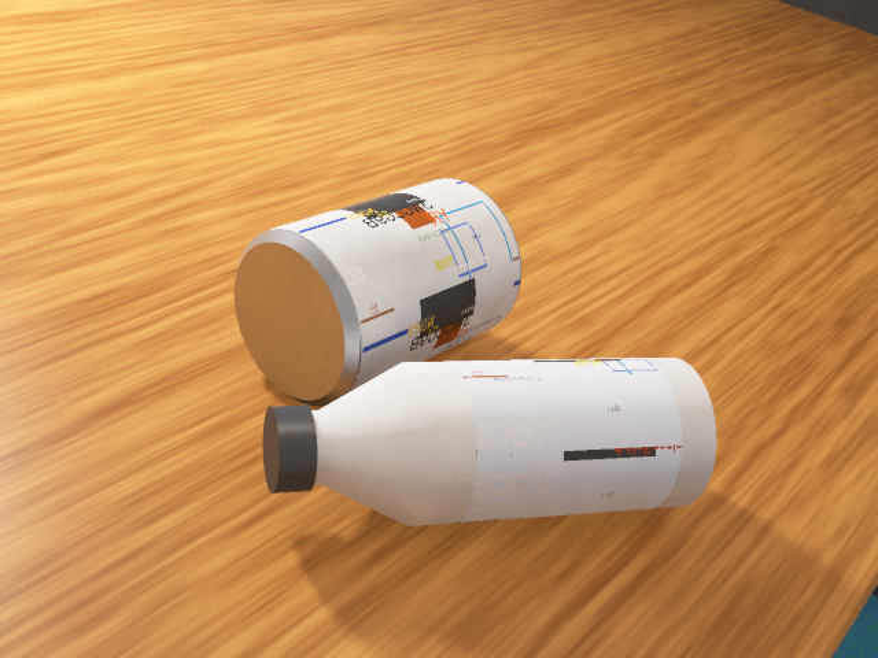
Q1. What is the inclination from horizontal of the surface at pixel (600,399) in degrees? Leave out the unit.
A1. 24

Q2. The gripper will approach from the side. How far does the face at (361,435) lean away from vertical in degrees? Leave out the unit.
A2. 44

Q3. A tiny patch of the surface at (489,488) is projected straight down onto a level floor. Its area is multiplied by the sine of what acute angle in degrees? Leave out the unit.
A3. 6

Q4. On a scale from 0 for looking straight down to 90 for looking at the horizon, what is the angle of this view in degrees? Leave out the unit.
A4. 58

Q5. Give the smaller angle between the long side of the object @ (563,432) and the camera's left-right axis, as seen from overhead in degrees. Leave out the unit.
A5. 17

